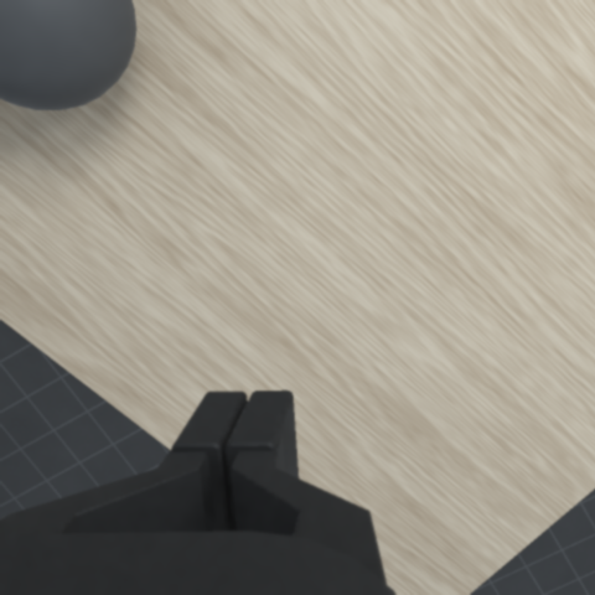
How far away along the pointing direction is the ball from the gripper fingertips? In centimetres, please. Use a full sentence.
The approach depth from the fingertips to the ball is about 11.6 cm.
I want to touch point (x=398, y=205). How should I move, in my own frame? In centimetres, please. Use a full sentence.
The three-part move needed to put the fingertips on point (x=398, y=205) is 3.0 cm to the right, 2.2 cm up and 17.5 cm forward.
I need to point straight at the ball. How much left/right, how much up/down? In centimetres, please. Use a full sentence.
The lateral and vertical move bringing the gripper in line with the ball is 8.2 cm to the left and 8.4 cm up.
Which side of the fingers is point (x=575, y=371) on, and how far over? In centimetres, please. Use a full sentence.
To be in line with point (x=575, y=371), the fingertips should slide 11.4 cm to the right.
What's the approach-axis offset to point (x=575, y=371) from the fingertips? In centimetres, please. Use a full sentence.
Counting only the direction the gripper points, point (x=575, y=371) is ahead of the jaw tips by 17.6 cm.
